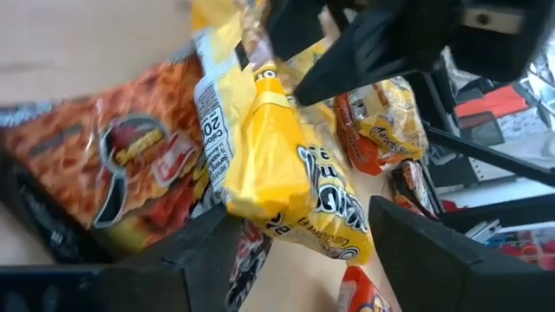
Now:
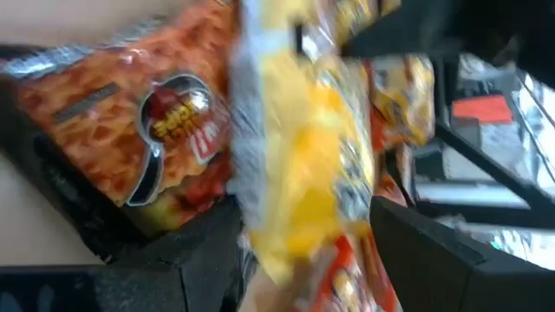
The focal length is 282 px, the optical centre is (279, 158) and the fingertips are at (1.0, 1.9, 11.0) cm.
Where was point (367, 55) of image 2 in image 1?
[314, 101]
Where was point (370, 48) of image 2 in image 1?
[315, 94]
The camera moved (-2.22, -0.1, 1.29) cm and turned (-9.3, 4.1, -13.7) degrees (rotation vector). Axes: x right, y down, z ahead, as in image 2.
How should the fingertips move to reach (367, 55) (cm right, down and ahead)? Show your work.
In image 1: (314, 101)
Lens distortion: small
Corrected for the turn = (314, 101) rotated by (9.3, -4.1, 13.7) degrees = (313, 60)
Parallax in x = 313 - 367 = -54 px
Pixels from centre = 313 - 279 = 34 px
Depth = (focal length * move right - pixels from centre * move ahead) / parallax = (282 * (-2.22) - 34 * 1.29) / (-54) = (-626.04 - 43.86) / (-54) = -669.9 / (-54) = 12.4 cm
Right of the camera = (x - centre x) * depth / focal length = (367 - 279) * 12.4 / 282 = 3.9 cm
Down from the camera = (y - centre y) * depth / focal length = (55 - 158) * 12.4 / 282 = -4.5 cm
Offset = (right, down, depth) - fingertips = (3.9, -4.5, 12.4) - (1.0, 1.9, 11.0) = (2.9, -6.4, 1.4) cm
Between the fingers? no
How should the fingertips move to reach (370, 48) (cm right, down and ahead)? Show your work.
In image 1: (315, 94)
Lens distortion: small
Corrected for the turn = (315, 94) rotated by (9.3, -4.1, 13.7) degrees = (316, 53)
Parallax in x = 316 - 370 = -54 px
Pixels from centre = 316 - 279 = 37 px
Depth = (focal length * move right - pixels from centre * move ahead) / parallax = (282 * (-2.22) - 37 * 1.29) / (-54) = (-626.04 - 47.73) / (-54) = -673.77 / (-54) = 12.5 cm
Right of the camera = (x - centre x) * depth / focal length = (370 - 279) * 12.5 / 282 = 4.0 cm
Down from the camera = (y - centre y) * depth / focal length = (48 - 158) * 12.5 / 282 = -4.9 cm
Offset = (right, down, depth) - fingertips = (4.0, -4.9, 12.5) - (1.0, 1.9, 11.0) = (3.0, -6.8, 1.5) cm
Between the fingers? no
